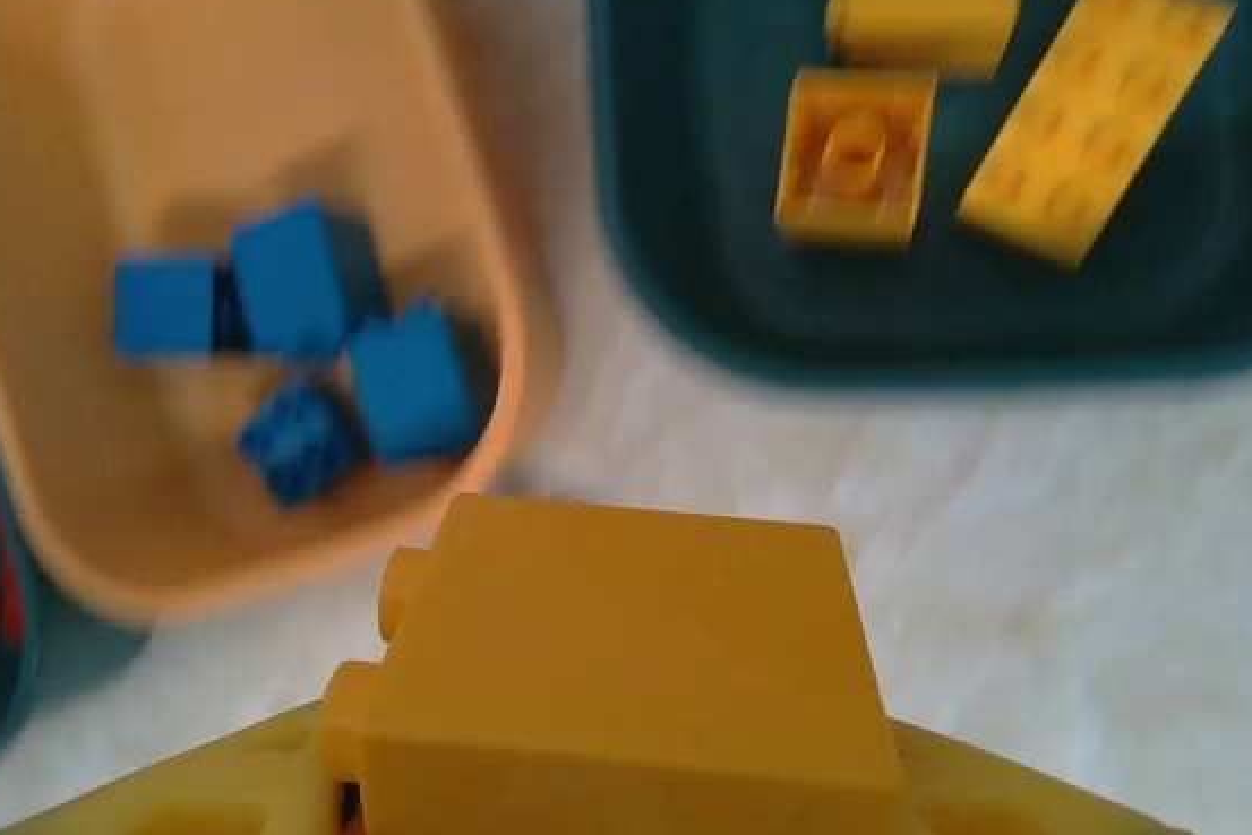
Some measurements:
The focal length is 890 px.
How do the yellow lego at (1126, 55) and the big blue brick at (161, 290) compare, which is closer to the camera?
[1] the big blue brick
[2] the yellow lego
[2] the yellow lego
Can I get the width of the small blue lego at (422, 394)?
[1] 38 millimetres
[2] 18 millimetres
[1] 38 millimetres
